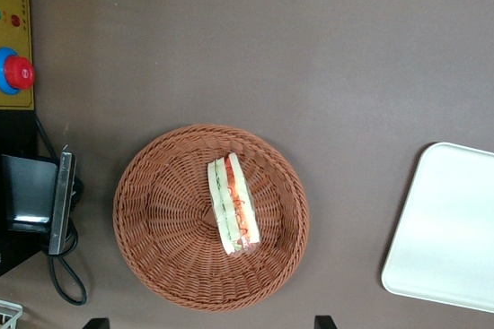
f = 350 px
Give the depth of the basket located at x=162, y=228 relative to the camera. Roughly is fine. Roughly 570 mm.
Tell me if the basket located at x=162, y=228 is wider than 150 mm. (yes/no) Yes.
